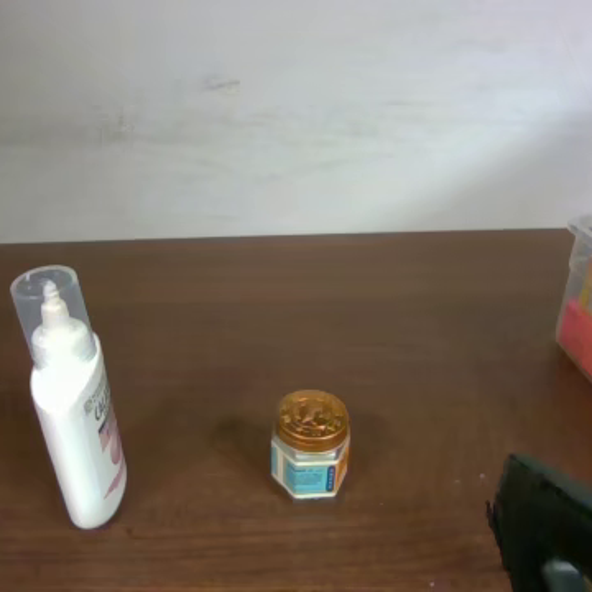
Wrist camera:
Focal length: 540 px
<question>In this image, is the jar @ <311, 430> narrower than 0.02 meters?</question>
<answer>Nope</answer>
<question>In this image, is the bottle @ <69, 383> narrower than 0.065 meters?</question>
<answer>Yep</answer>
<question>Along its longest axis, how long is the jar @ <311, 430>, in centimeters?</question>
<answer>5.9 centimeters</answer>
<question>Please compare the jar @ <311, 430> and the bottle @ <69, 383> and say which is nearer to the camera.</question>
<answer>The bottle</answer>
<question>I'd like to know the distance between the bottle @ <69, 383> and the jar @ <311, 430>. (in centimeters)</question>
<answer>12.5 centimeters</answer>
